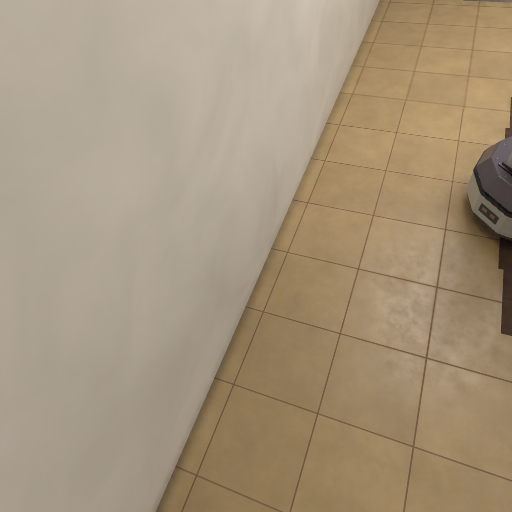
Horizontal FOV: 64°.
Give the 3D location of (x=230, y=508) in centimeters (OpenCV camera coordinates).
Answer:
(-8.0, 79.2, 128.8)

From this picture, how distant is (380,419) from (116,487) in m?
0.86

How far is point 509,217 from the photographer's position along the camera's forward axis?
5.397 feet

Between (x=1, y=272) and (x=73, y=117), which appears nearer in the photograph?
(x=1, y=272)

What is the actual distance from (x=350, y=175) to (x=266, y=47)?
0.97 metres

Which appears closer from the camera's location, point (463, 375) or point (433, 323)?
point (463, 375)

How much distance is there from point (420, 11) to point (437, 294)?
249.3 cm

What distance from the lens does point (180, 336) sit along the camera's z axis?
118.0cm

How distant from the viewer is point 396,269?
5.734ft

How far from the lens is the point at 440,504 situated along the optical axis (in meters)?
1.24

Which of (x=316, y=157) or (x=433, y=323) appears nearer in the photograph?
(x=433, y=323)

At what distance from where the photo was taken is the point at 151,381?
1.07 meters

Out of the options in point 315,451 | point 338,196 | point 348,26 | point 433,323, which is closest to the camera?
point 315,451

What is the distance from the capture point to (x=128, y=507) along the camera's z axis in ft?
3.66

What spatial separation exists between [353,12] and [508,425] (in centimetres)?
226.7

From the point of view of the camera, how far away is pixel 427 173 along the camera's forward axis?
2066mm

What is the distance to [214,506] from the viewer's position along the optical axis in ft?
4.25

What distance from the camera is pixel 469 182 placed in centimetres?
185.7

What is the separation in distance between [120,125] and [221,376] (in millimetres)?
1069

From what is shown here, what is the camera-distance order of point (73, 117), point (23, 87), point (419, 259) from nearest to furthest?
point (23, 87) → point (73, 117) → point (419, 259)

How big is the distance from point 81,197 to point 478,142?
84.11 inches

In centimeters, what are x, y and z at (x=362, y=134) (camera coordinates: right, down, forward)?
(59.6, -68.0, 230.0)

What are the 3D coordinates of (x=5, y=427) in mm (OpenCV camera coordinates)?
(-394, 269, 646)
